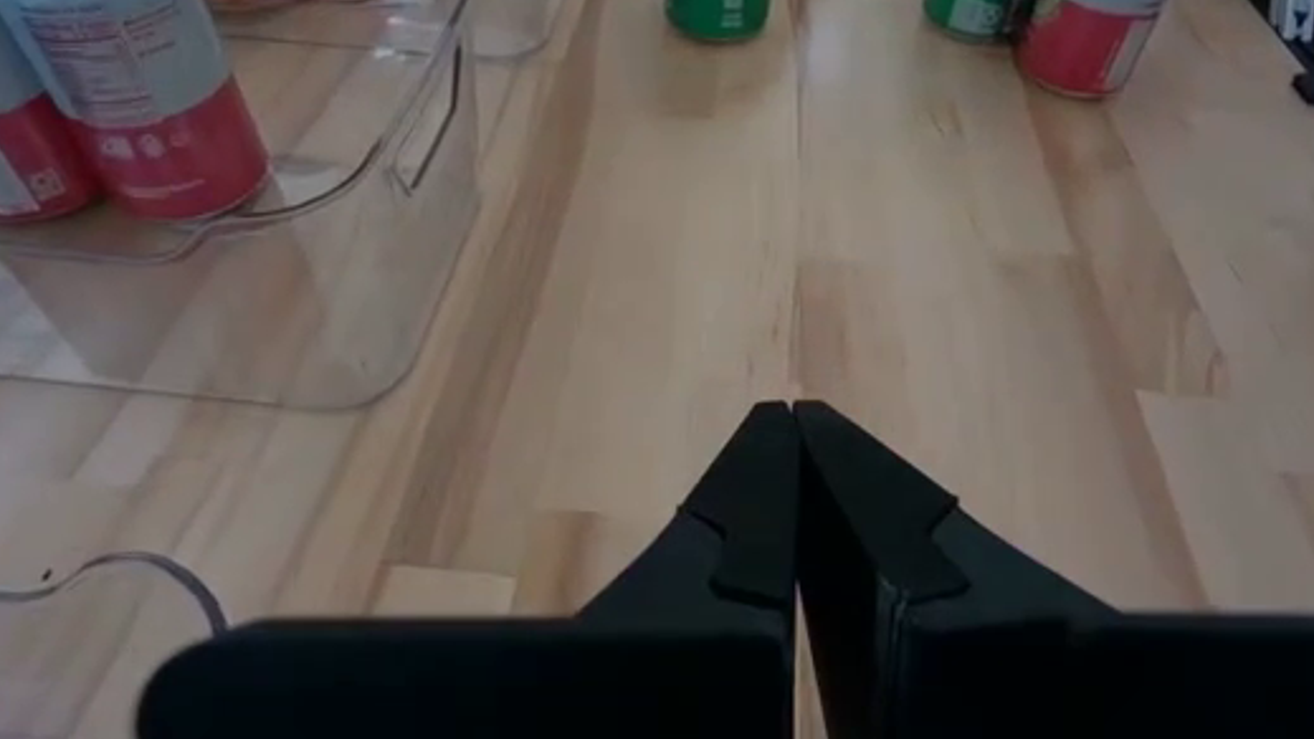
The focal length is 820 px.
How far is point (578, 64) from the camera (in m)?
0.483
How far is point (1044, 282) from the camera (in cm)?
38.0
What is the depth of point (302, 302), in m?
0.343
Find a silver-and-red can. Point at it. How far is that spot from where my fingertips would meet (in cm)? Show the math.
Where the fingertips would meet: at (780, 442), depth ≈ 11.0 cm
Silver-and-red can: at (110, 24), depth ≈ 29.2 cm
Forward = object depth − fingertip depth = 29.2 − 11.0 = 18.2 cm
Right of the fingertips ≈ -22.4 cm
Down from the fingertips ≈ -11.8 cm
Total distance = √(forward² + right² + down²) = √(18.2² + (-22.4)² + (-11.8)²) = 31.2 cm
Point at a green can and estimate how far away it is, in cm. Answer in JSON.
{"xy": [717, 8], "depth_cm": 49.2}
